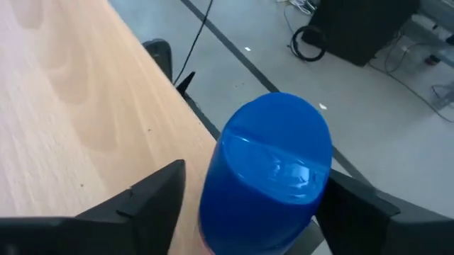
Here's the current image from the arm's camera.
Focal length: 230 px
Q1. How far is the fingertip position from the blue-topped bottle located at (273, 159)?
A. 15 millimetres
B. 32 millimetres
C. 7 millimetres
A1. B.

